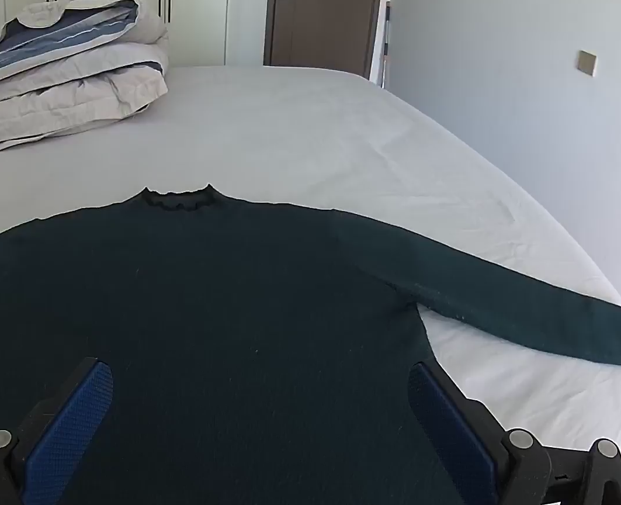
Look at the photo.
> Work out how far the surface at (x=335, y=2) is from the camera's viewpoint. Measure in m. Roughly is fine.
2.53 m.
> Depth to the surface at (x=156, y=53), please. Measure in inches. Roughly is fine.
33 in.
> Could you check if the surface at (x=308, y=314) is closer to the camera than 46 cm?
Yes.
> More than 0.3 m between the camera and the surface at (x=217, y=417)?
No.
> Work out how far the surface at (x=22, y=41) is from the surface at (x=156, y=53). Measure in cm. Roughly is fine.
42 cm.
